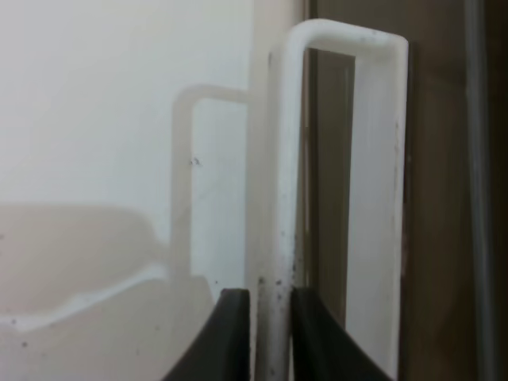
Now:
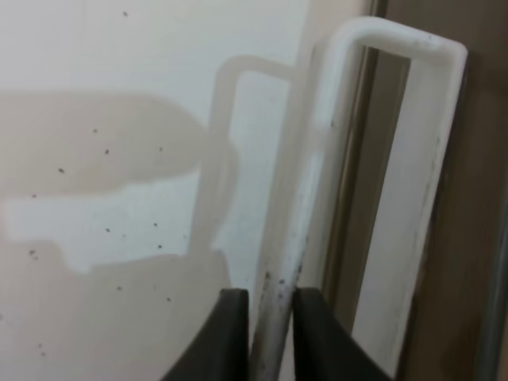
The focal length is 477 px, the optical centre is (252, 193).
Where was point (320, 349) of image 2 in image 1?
on the gripper
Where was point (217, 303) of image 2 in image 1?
on the gripper
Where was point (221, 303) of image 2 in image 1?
on the gripper
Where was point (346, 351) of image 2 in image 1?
on the gripper
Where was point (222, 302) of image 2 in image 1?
on the gripper
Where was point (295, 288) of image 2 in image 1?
on the gripper
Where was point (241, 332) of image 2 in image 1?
on the gripper
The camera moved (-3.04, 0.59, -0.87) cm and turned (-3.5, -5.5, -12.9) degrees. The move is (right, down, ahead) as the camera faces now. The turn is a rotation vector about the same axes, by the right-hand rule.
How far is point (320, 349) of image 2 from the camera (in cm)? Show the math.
In image 1: it moves with the camera, so can't triangulate
Estimated depth ≈ 8.7 cm
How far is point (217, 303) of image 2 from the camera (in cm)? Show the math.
In image 1: it moves with the camera, so can't triangulate
Estimated depth ≈ 10.7 cm
